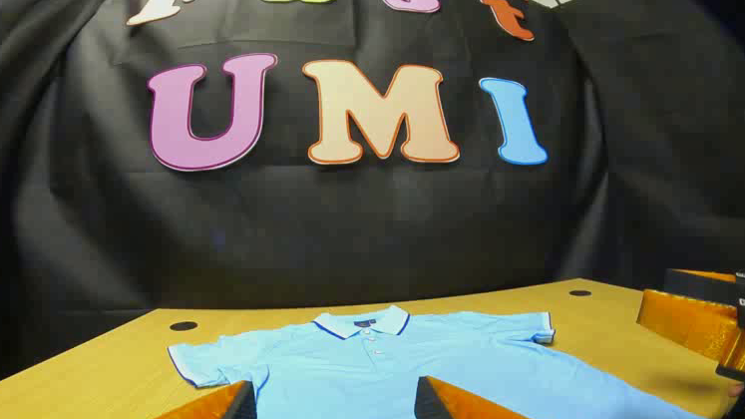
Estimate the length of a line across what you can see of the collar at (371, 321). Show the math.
Real size ≈ 13.9 cm
Endpoints: (320, 327), (408, 318)
Size in the image = sqrt((408 - 320)^2 + (327 - 318)^2) = 88 px
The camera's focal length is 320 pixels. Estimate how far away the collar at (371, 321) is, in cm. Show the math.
Depth = focal length * real size / size in the image = 320 * 13.9 / 88 = 50.5 cm
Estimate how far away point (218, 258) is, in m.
0.638
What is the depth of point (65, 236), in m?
0.583
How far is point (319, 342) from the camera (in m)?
0.432
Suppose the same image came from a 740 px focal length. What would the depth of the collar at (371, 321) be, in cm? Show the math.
Depth = focal length * real size / size in the image = 740 * 13.9 / 88 = 116.9 cm
